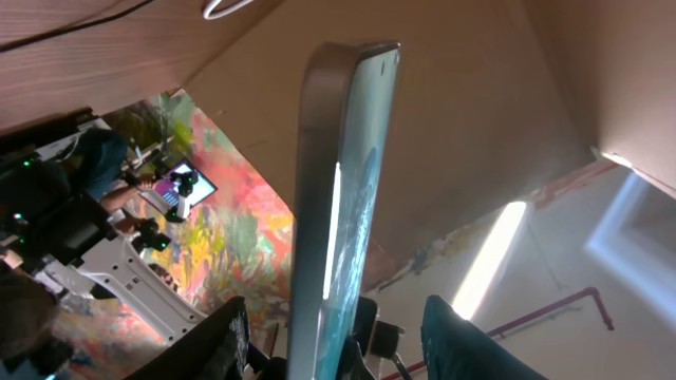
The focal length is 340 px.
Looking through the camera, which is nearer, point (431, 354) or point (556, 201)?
point (431, 354)

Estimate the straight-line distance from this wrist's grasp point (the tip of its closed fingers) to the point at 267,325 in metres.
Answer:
3.349

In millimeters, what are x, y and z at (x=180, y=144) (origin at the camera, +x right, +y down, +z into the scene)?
(-1083, -325, 2336)

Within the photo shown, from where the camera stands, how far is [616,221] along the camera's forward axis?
8.602ft

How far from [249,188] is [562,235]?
2.467 metres

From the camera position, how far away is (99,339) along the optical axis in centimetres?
272.5

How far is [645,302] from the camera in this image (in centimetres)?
242.2

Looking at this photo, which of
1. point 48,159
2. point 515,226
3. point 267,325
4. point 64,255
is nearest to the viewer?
point 64,255

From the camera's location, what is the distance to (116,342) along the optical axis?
9.013ft

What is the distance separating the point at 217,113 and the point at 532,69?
2.571 ft

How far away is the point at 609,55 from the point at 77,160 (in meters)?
1.860

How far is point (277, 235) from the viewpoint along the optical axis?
275.9cm

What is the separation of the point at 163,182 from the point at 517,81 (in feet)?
6.976

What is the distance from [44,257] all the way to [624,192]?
344.5 cm

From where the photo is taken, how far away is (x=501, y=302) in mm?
2663

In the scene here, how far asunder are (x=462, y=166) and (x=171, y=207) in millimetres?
1912

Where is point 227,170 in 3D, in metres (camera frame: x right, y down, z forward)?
(-0.795, -0.151, 2.459)

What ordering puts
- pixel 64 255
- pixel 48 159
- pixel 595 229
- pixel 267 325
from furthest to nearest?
pixel 267 325 > pixel 595 229 > pixel 48 159 > pixel 64 255

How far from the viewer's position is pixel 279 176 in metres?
0.975

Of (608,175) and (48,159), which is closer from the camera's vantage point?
(48,159)

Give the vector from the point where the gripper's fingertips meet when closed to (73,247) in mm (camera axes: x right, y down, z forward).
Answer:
(-318, 34, 312)

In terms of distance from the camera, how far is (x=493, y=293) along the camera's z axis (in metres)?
2.689

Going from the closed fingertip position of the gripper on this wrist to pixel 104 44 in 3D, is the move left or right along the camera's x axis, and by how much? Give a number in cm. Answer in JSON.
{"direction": "left", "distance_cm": 24.4}

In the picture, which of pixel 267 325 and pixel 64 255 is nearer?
pixel 64 255

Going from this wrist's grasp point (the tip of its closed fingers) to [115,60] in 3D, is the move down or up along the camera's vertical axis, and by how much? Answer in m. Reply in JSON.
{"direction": "up", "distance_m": 0.193}

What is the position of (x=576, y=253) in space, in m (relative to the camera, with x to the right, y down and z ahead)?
(1.845, 0.484, 2.632)

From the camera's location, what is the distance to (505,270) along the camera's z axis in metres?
2.717
